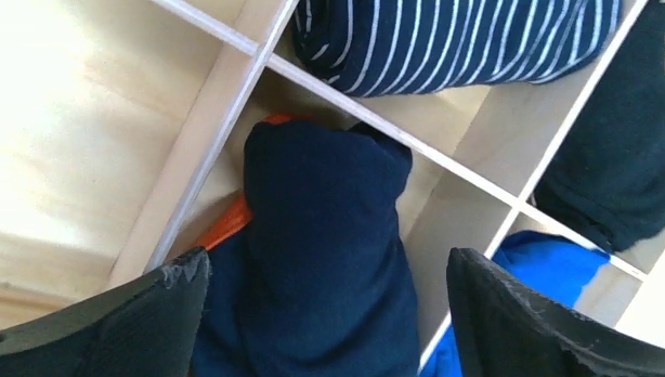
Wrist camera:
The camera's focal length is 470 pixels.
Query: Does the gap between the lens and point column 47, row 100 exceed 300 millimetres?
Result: No.
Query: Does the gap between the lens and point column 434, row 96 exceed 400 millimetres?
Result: No.
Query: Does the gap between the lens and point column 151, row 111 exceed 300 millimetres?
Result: No.
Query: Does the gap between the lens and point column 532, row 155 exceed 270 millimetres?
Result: No.
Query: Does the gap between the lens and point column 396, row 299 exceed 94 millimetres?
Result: Yes.
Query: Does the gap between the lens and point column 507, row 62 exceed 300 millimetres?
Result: No.
